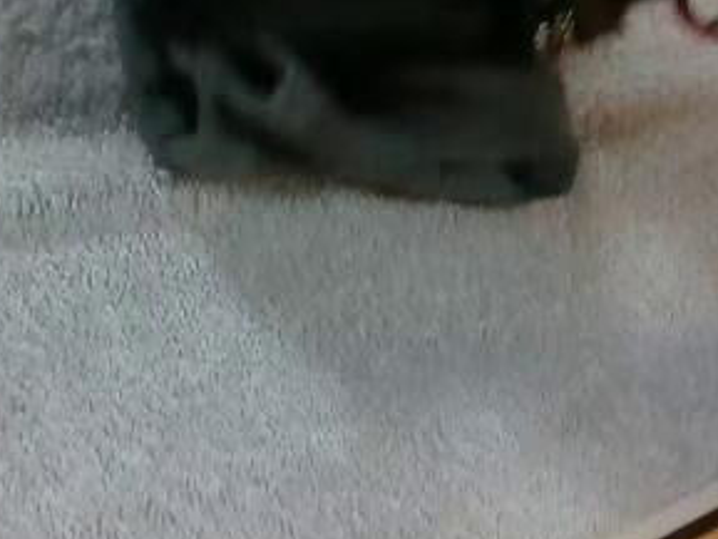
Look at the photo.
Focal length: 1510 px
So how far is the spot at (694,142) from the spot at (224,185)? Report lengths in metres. Somewhere around 0.197 metres.
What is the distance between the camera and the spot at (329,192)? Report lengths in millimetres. Roughly 412 millimetres.
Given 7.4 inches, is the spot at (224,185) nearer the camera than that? no
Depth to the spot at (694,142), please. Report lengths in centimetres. 51.9 centimetres.
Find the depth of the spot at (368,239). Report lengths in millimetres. I'd say 416 millimetres.
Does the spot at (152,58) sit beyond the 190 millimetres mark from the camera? yes
